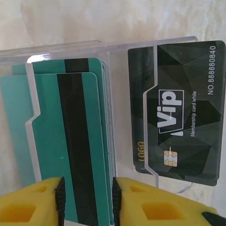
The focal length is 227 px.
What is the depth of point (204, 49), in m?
0.122
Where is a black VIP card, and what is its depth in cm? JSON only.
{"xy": [180, 111], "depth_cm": 13.8}
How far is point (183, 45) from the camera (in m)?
0.126
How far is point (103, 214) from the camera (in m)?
0.118
